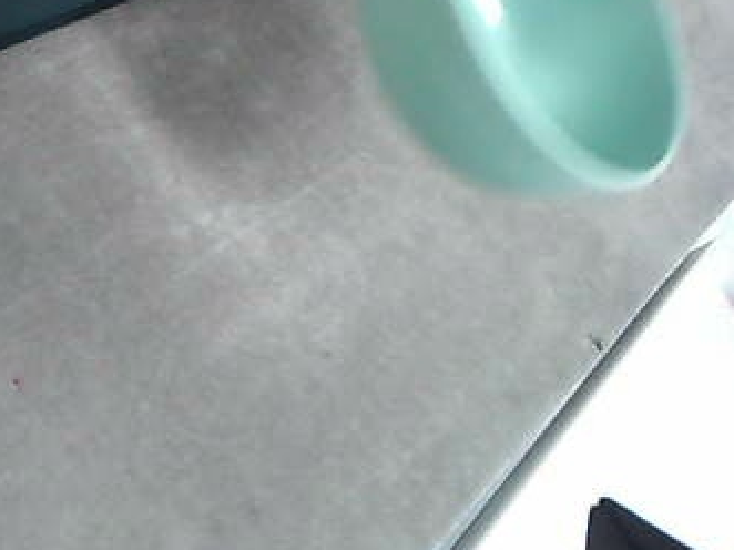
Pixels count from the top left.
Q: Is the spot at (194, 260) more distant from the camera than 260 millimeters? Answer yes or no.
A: Yes
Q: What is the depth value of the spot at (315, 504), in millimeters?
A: 372 millimeters
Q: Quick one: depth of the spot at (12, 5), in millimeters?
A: 383 millimeters
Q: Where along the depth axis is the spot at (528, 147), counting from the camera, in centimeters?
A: 29 centimeters
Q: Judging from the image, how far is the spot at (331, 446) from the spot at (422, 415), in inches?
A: 2 inches
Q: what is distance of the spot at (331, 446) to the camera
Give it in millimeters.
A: 386 millimeters
